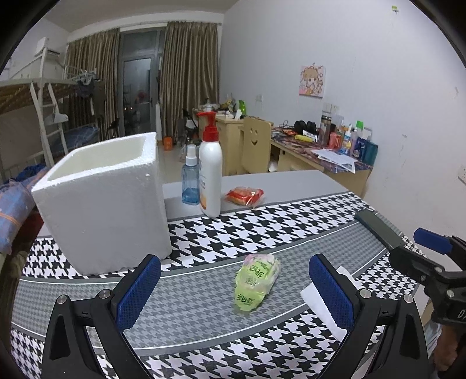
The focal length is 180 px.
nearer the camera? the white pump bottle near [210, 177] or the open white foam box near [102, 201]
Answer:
the open white foam box
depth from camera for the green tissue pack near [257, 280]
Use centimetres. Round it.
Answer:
about 20 centimetres
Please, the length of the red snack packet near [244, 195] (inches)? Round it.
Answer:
about 3 inches
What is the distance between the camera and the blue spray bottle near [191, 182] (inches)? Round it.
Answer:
about 14 inches
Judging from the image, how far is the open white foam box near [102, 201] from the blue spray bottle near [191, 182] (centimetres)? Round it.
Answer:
about 22 centimetres
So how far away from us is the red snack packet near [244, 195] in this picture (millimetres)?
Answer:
about 393 millimetres
